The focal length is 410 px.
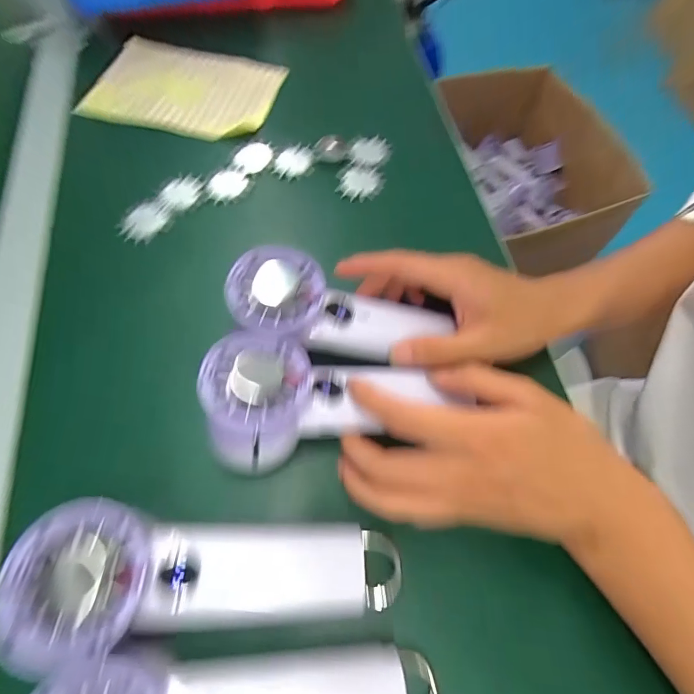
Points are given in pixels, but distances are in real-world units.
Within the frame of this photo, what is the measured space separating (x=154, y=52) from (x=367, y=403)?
1.520 ft

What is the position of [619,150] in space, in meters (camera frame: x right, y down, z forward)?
(0.652, -0.470, 0.976)

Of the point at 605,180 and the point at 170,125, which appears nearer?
the point at 170,125

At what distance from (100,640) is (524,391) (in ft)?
0.828

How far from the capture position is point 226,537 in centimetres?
23.5

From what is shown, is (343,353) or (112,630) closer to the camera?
(112,630)

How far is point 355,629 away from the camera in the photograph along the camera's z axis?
228 millimetres

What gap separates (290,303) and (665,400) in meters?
0.286

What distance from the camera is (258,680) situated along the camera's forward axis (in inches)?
8.26

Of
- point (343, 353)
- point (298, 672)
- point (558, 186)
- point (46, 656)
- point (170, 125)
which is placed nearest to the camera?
point (46, 656)

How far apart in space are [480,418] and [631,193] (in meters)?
1.168

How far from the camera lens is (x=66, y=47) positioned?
0.429 meters

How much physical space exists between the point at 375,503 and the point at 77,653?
0.159m

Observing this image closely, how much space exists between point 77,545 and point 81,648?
0.144 feet

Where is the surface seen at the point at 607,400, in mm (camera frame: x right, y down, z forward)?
(253, 52, 396)

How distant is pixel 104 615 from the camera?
0.636ft

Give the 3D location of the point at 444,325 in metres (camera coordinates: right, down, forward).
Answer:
(0.071, -0.016, 0.294)

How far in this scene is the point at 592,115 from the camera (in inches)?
42.20

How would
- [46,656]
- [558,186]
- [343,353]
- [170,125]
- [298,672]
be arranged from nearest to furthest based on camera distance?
[46,656] < [298,672] < [343,353] < [170,125] < [558,186]

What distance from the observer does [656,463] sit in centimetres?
31.0

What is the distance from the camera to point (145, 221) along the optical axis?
35.8 centimetres

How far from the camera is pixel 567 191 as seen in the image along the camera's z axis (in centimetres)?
100.5

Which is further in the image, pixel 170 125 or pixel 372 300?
pixel 170 125
